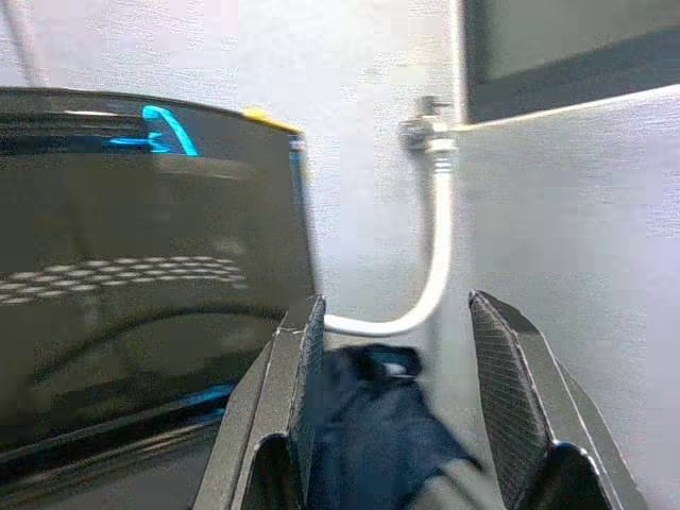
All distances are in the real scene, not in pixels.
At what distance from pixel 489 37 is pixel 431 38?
0.094 meters

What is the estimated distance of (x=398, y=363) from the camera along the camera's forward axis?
0.406 meters

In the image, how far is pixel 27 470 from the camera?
0.352m

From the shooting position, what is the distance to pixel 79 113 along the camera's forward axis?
34.5 centimetres

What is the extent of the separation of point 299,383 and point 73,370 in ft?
1.256

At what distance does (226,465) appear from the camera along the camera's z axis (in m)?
0.065

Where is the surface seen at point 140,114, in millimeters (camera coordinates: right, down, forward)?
(-168, -115, 369)

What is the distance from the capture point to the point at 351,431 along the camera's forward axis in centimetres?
36.4

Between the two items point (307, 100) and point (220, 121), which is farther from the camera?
point (307, 100)

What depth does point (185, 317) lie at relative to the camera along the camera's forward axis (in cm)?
41.5

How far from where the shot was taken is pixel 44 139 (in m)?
0.337

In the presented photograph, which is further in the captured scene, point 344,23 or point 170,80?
point 344,23

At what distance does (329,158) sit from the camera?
64.2cm

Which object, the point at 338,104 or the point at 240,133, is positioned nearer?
the point at 240,133

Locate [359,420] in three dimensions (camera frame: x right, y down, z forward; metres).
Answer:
(0.018, 0.146, 0.366)

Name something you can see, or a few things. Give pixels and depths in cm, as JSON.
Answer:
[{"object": "dark raised lid", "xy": [148, 267], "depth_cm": 39.4}, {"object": "white hose", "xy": [438, 274], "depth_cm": 59.4}]

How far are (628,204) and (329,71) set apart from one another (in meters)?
0.436

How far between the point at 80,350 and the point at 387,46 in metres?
0.583
